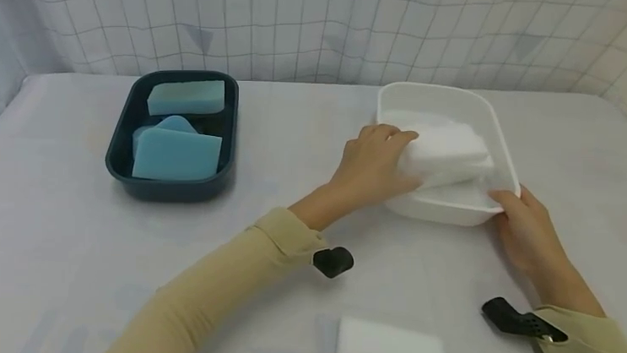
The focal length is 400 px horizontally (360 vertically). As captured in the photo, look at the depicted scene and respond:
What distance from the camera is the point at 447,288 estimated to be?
0.502 metres

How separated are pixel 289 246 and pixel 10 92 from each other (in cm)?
56.2

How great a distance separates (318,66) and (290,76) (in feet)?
0.187

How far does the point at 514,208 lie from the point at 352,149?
190 mm

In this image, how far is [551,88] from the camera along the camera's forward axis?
0.805 metres

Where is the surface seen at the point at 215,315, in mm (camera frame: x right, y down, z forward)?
(-81, 125, 341)

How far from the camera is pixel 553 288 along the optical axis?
0.469m

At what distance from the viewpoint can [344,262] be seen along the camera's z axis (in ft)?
1.459

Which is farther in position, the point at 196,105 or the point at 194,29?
the point at 194,29

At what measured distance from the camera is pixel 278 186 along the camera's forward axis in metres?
0.563

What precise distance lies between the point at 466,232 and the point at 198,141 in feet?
1.175

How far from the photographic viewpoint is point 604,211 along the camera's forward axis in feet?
1.973

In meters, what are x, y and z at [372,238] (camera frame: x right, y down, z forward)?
(0.070, 0.082, 0.528)

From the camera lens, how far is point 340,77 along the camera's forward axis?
31.03 inches

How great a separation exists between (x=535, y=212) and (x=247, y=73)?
50.3 centimetres

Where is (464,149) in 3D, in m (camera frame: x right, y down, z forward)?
(0.187, -0.039, 0.543)

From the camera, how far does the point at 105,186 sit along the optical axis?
525mm

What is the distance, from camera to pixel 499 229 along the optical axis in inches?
22.14

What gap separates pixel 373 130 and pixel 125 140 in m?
0.314
